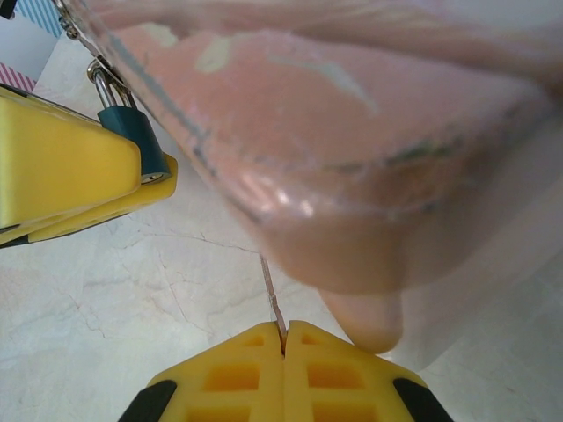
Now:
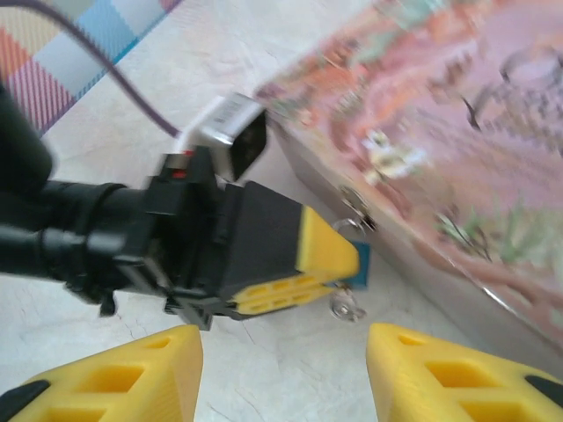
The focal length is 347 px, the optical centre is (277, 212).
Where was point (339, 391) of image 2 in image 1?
hidden
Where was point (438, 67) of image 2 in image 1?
out of view
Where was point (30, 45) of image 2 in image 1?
out of view
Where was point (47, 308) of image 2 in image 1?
[26, 305]
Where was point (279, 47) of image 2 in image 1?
out of view
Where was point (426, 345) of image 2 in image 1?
on the gripper
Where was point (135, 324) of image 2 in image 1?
[89, 313]
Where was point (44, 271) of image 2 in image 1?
moved
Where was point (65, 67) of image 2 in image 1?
[14, 49]
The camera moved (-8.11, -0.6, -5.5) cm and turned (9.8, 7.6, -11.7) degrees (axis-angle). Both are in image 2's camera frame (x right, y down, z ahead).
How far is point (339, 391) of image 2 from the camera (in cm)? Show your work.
Same point in image 1: hidden, so can't triangulate
Depth by eye ≈ 20.6 cm
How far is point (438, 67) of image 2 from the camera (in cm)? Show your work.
Same point in image 1: out of view, so can't triangulate
Depth by eye ≈ 19.9 cm
